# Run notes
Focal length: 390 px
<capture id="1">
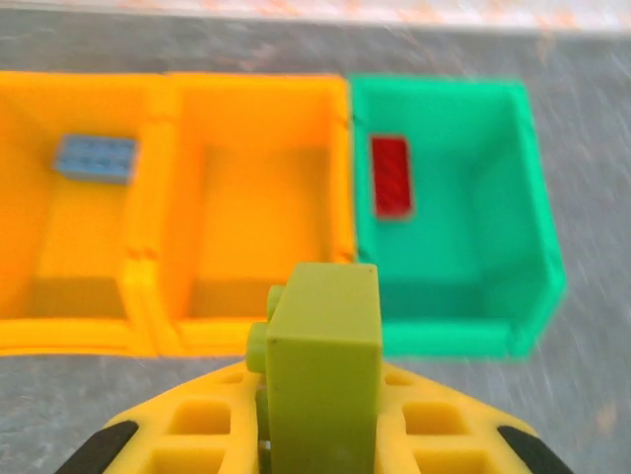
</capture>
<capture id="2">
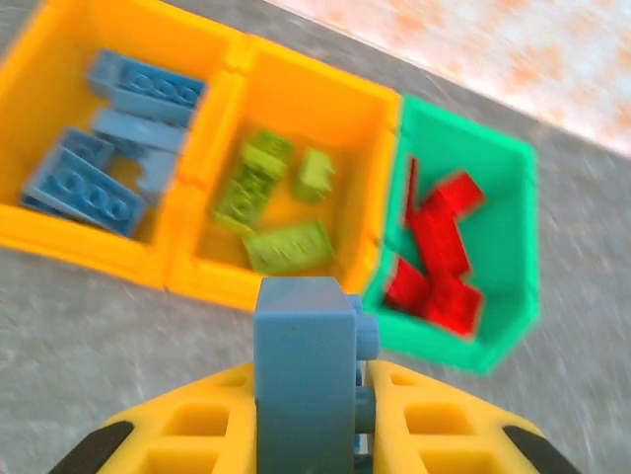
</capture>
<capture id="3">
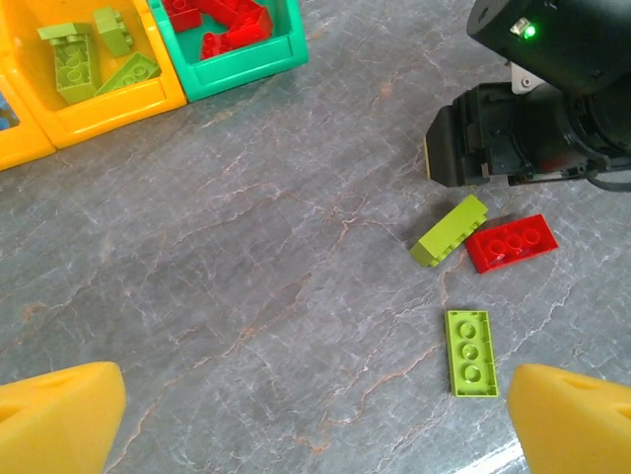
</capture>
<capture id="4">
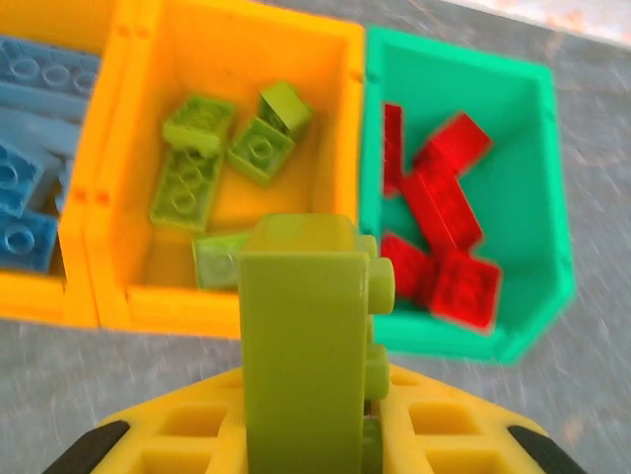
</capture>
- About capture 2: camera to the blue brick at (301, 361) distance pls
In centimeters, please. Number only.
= 7.5
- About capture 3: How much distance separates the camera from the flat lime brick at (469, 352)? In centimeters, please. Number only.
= 30.2
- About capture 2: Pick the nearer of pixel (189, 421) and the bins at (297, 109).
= pixel (189, 421)
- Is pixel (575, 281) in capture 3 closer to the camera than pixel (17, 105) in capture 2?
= no
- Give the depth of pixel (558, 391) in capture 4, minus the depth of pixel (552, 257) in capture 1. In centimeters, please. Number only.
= 4.7
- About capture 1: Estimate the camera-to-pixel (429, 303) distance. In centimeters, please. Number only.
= 29.1
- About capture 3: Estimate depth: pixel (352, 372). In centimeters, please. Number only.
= 30.3
